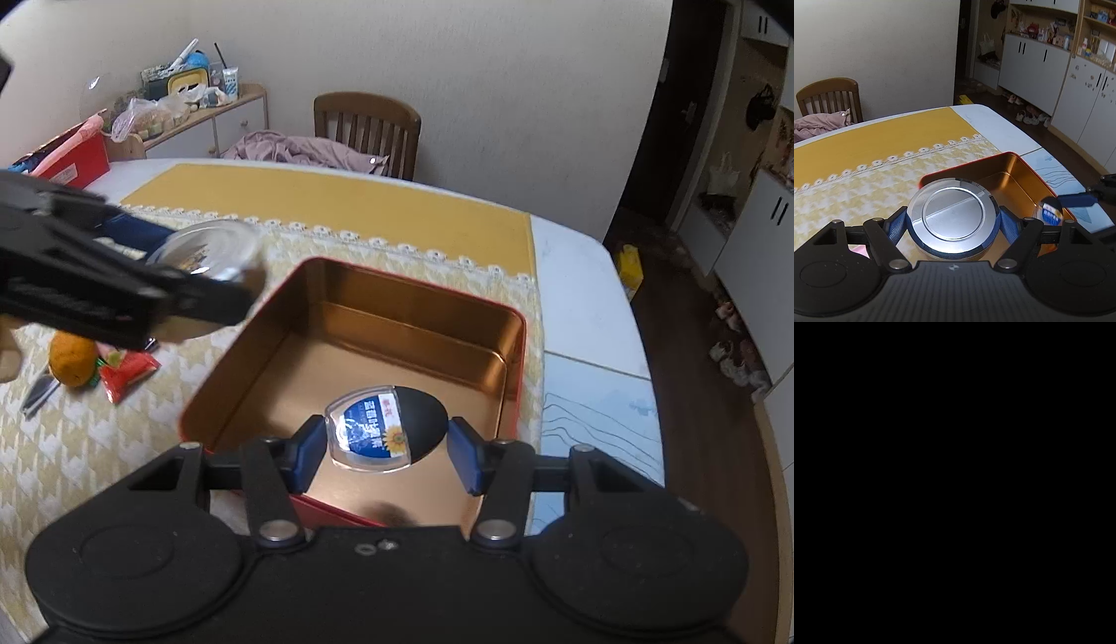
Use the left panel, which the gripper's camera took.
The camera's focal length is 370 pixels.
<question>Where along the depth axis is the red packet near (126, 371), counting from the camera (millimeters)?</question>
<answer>255mm</answer>
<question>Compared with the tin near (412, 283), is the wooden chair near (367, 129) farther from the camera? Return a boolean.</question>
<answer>true</answer>
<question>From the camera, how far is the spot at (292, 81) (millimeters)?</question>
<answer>1026mm</answer>
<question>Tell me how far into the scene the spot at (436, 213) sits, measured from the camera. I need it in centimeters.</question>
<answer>47.9cm</answer>
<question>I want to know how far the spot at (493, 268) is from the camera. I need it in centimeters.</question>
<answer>40.4cm</answer>
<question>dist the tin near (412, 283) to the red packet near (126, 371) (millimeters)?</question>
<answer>253mm</answer>
